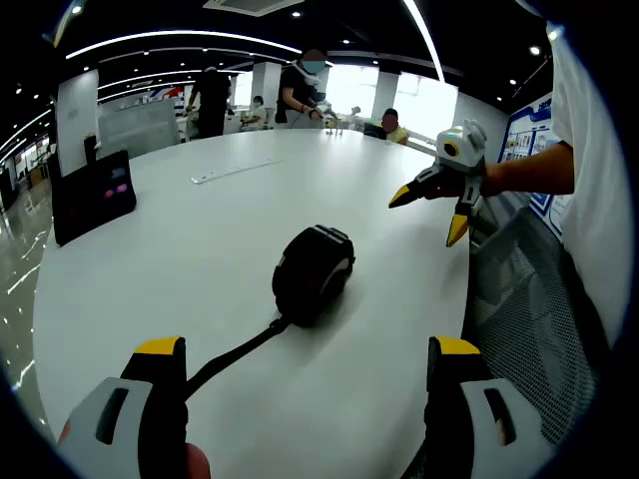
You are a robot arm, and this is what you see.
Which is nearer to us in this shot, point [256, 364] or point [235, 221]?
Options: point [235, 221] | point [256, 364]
point [256, 364]
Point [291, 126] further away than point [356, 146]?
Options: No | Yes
Yes
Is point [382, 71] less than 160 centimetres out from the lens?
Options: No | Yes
No
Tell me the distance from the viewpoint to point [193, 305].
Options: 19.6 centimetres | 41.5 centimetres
19.6 centimetres
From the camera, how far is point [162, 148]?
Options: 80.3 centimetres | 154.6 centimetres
80.3 centimetres
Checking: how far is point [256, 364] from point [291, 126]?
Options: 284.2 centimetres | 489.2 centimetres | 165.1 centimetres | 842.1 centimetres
165.1 centimetres
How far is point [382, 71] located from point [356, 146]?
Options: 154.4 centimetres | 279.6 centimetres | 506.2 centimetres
506.2 centimetres
